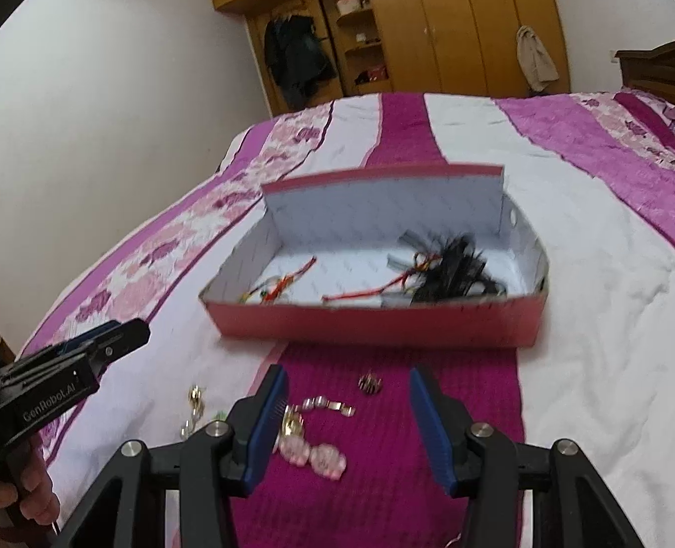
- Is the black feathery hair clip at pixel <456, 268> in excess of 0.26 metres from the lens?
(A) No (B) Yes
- (A)
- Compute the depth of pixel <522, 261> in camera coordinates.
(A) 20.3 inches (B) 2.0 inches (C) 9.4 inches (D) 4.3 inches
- (C)
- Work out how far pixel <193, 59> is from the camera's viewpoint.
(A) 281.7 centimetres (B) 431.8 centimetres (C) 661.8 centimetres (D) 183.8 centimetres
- (D)
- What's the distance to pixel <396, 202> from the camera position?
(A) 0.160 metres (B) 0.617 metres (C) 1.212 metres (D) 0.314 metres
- (D)
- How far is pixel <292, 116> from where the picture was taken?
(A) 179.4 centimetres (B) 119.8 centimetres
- (B)
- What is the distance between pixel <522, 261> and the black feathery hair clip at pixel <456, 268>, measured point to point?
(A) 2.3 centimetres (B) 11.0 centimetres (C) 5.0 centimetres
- (B)
